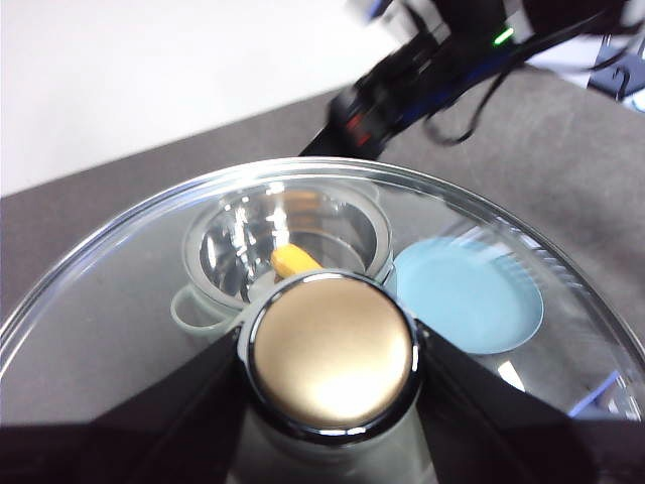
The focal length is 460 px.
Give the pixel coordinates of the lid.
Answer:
(131, 301)

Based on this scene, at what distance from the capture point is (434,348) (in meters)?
0.109

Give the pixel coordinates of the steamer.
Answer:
(232, 246)

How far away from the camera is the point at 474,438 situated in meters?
0.085

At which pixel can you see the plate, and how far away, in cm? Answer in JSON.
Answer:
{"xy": [469, 292], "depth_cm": 61.3}

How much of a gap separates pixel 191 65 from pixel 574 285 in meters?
0.832

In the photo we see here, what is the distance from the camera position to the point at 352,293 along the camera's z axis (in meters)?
0.108

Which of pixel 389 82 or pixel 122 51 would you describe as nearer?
pixel 389 82

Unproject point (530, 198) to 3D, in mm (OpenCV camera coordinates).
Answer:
(329, -73, 753)

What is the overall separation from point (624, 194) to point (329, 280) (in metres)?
0.808

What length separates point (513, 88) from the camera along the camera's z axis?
101.4 cm

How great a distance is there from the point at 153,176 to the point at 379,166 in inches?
28.29

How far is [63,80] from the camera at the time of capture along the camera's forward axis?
74.5 cm

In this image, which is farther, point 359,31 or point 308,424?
point 359,31

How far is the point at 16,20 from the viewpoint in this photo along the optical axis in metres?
0.661

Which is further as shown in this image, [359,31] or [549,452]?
[359,31]

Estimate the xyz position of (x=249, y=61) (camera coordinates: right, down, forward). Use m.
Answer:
(-0.159, -0.359, 0.906)

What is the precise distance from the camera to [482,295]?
0.605 m

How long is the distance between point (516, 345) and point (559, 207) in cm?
29.6

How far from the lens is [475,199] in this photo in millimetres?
193
